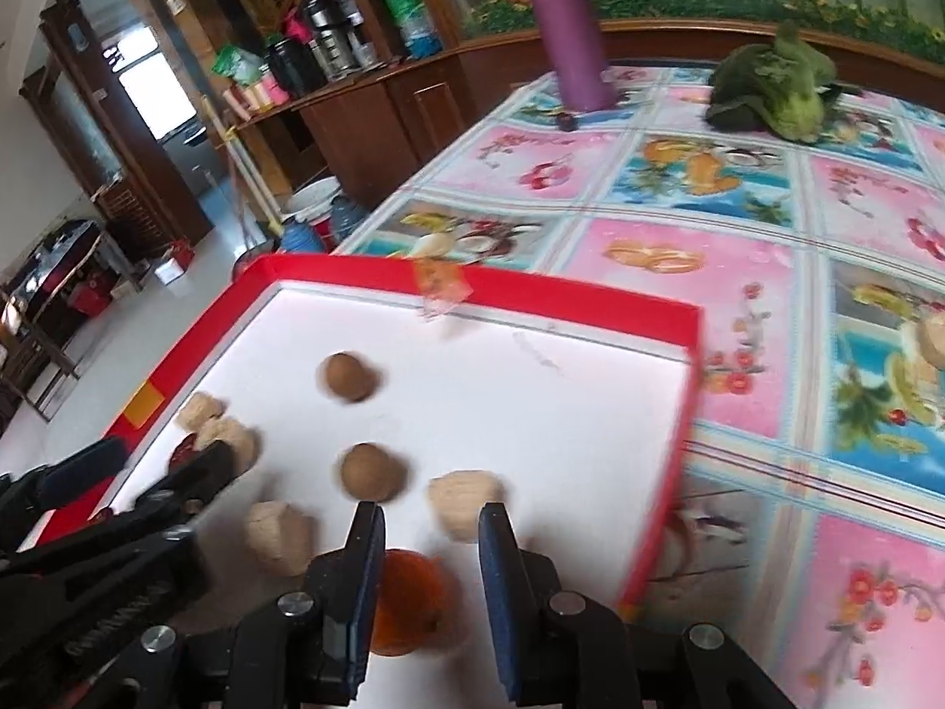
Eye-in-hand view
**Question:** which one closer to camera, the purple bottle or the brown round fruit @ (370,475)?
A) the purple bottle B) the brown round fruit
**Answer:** B

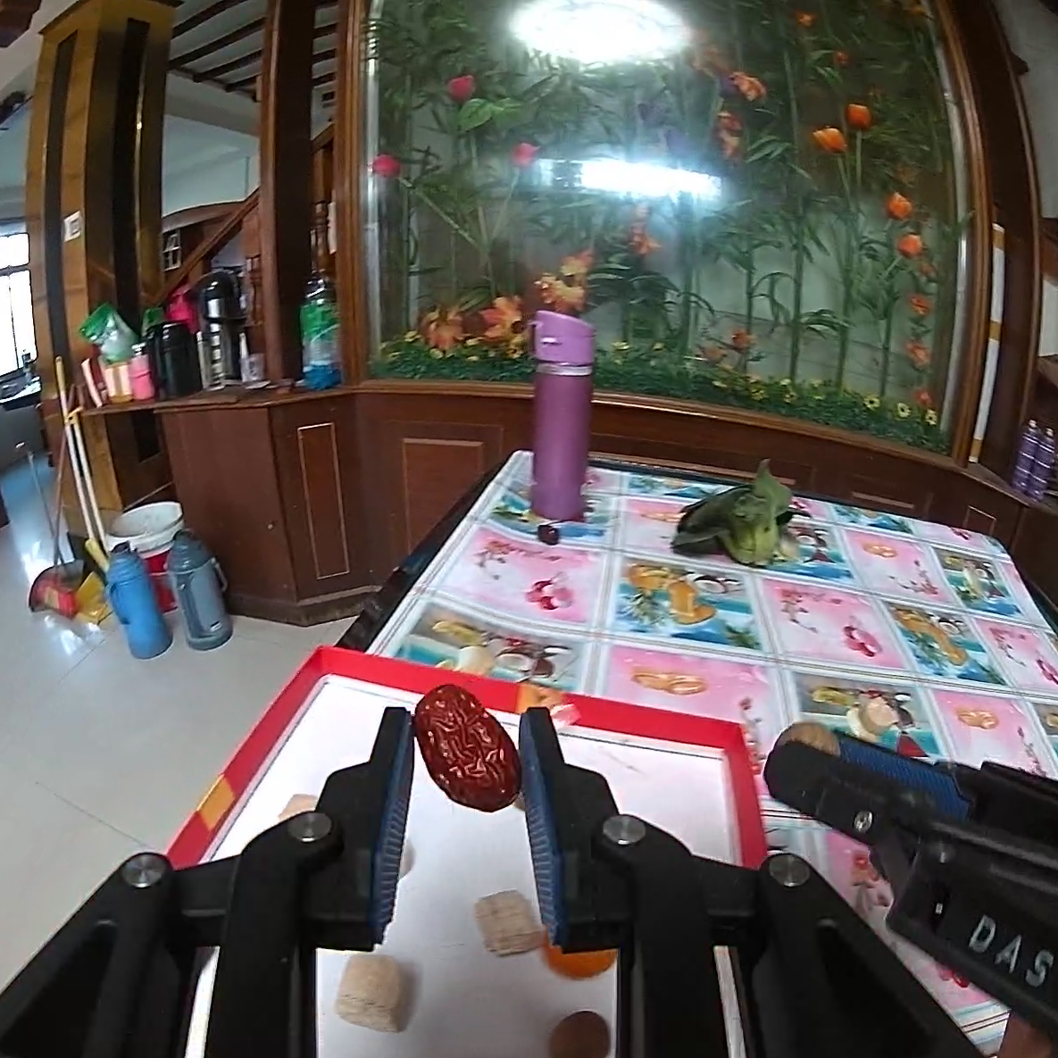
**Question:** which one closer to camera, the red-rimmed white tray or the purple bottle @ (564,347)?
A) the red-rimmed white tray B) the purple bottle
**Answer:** A

